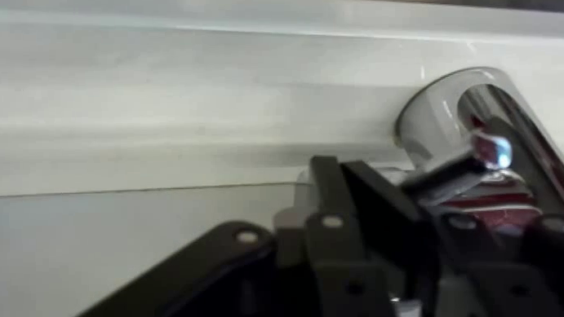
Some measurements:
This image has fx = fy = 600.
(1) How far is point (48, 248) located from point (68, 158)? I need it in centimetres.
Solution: 3.5 centimeters.
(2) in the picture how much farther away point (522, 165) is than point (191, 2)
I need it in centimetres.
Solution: 3.0 centimeters.
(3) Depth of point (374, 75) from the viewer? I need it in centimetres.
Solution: 23.5 centimeters.
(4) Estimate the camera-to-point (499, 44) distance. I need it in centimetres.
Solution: 24.3 centimeters.
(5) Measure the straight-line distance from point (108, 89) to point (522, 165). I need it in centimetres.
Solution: 15.1 centimeters.
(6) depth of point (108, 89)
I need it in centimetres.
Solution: 20.0 centimeters.
